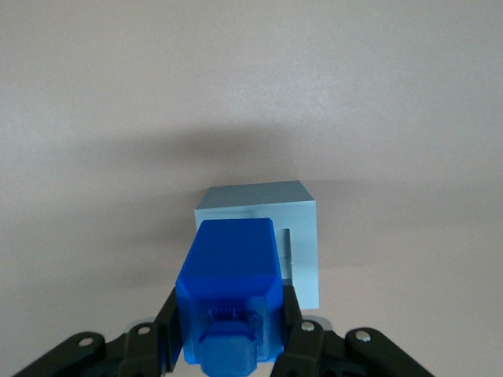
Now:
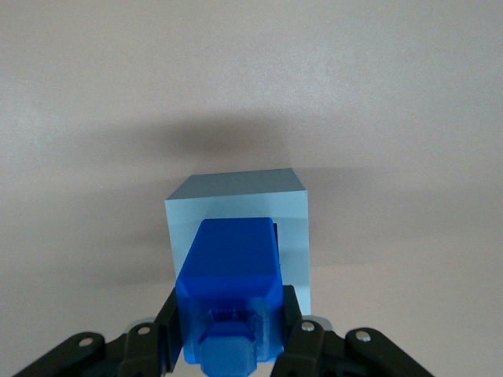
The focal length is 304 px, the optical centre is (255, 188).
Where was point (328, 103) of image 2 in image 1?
[330, 123]
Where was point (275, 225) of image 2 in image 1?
[287, 230]
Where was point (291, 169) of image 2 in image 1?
[298, 181]
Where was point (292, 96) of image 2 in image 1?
[299, 118]
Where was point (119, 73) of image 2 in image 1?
[147, 99]
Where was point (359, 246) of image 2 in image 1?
[360, 250]
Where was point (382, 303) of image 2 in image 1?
[382, 302]
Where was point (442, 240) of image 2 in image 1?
[435, 244]
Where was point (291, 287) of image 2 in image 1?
on the gripper
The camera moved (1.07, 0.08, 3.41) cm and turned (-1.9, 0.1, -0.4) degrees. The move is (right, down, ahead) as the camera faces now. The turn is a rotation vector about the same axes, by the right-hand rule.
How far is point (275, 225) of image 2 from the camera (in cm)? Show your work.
Same point in image 1: (287, 230)
Lens distortion: small
Without the rotation = (287, 230) rotated by (1.9, -0.1, 0.4) degrees = (286, 220)
Disparity in x = 286 - 275 = 11 px
Pixels from centre = 286 - 255 = 31 px
Depth = (focal length · move right - pixels from centre · move ahead) / disparity = (304 · 1.07 - 31 · 3.41) / 11 = (325.28 - 105.71) / 11 = 219.57 / 11 = 20.0 cm
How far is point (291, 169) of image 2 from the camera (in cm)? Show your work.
Same point in image 1: (298, 181)
Lens distortion: small
Without the rotation = (298, 181) rotated by (1.9, -0.1, 0.4) degrees = (298, 171)
Disparity in x = 298 - 291 = 7 px, too small to triangulate
Depth by eye ≈ 26.3 cm
